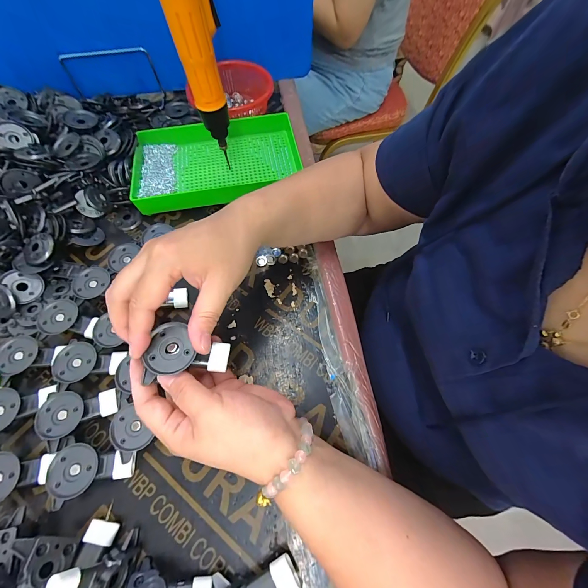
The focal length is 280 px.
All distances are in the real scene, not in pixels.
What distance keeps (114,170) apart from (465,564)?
1.846ft

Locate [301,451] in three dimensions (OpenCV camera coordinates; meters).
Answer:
(0.006, 0.113, 0.203)

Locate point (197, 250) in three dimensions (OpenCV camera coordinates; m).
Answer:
(-0.074, -0.033, 0.219)

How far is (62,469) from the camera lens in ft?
0.852

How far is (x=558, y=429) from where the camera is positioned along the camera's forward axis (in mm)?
162

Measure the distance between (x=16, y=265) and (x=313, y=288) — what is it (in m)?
0.371

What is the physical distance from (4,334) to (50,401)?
134mm

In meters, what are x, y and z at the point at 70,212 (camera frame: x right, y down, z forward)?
(-0.314, -0.114, 0.397)

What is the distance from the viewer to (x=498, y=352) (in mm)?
191

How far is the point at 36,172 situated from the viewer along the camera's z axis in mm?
375

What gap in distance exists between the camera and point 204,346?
224 millimetres

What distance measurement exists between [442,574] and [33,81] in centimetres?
85.0

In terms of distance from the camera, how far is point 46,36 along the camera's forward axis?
43.5cm

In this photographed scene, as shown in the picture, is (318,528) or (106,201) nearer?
(318,528)

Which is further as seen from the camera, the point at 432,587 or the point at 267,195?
the point at 267,195

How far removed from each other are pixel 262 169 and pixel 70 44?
36.6 cm

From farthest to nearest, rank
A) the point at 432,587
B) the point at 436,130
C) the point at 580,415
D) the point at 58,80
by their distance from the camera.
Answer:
the point at 58,80 → the point at 436,130 → the point at 432,587 → the point at 580,415

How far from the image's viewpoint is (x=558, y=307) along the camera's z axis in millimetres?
174

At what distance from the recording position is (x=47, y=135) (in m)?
0.401

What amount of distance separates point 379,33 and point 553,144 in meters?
0.838

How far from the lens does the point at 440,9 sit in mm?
852

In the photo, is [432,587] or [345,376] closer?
[432,587]

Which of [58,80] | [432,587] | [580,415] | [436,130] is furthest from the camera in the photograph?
[58,80]
